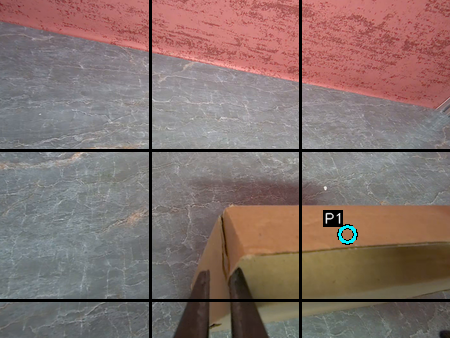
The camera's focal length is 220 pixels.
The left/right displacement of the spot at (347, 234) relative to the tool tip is 0.063 m to the right.
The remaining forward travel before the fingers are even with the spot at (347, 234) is 0.016 m.
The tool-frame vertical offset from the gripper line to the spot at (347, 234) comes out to 0.011 m up.
